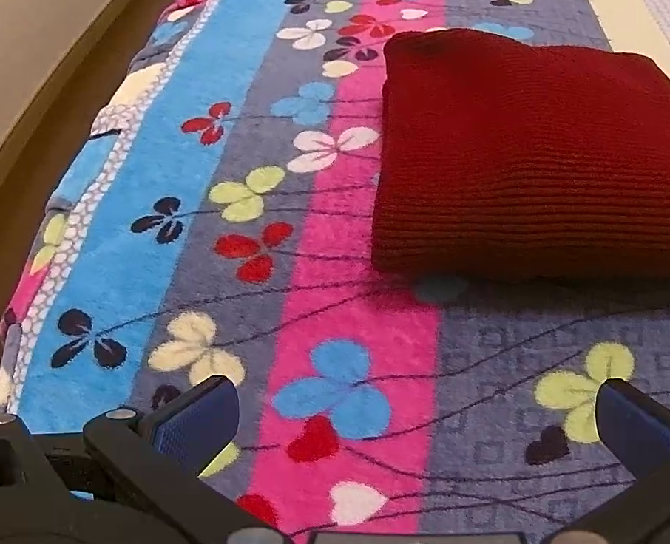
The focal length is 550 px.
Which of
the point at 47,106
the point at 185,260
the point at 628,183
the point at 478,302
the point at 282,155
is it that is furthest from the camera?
the point at 47,106

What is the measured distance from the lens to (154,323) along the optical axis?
40.9cm

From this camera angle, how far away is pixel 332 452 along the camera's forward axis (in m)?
0.343

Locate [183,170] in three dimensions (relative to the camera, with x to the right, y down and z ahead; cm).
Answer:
(-14.6, -9.5, 50.6)

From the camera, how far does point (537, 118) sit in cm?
36.5

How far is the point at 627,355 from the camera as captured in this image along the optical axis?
346 millimetres

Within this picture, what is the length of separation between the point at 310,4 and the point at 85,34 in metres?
1.312

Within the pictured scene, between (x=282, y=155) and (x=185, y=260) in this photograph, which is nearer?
(x=185, y=260)

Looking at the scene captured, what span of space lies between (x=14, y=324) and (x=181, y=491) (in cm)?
44.2

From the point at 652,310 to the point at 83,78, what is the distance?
173.3cm

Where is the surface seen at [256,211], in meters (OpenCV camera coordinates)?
(-0.067, -0.051, 0.465)

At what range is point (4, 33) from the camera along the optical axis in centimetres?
123.7

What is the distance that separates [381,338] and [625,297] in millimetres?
186

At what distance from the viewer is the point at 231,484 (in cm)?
33.8

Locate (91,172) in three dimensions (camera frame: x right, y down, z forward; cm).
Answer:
(-25.5, -9.8, 52.4)

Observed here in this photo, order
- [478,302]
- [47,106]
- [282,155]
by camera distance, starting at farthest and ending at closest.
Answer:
[47,106] → [282,155] → [478,302]

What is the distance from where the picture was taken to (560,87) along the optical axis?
1.260 ft

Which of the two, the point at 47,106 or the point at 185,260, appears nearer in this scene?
the point at 185,260

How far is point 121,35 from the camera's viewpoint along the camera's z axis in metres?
1.699

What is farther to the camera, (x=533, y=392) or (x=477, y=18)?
(x=477, y=18)

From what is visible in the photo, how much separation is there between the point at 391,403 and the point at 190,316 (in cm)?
16.4

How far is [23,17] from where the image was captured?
1302 mm

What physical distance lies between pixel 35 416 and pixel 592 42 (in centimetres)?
70.8
